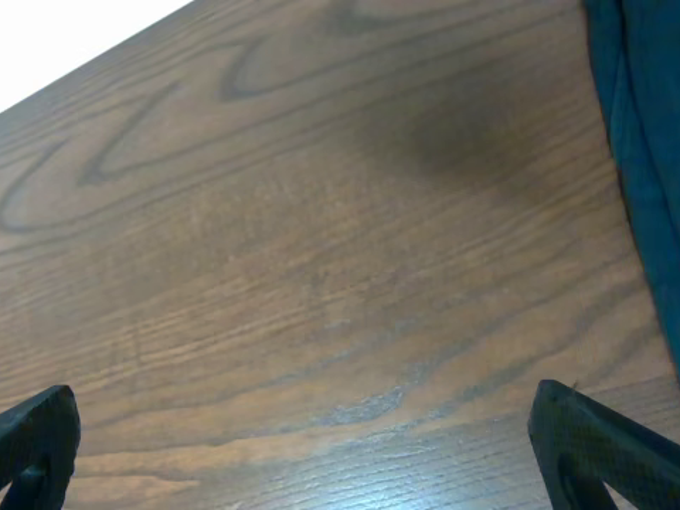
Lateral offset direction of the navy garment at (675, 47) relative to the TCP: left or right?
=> Right.
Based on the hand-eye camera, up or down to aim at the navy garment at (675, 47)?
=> Up.
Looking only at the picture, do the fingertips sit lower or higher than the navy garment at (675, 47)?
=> Lower.
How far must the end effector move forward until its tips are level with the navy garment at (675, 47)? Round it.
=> 19 cm.
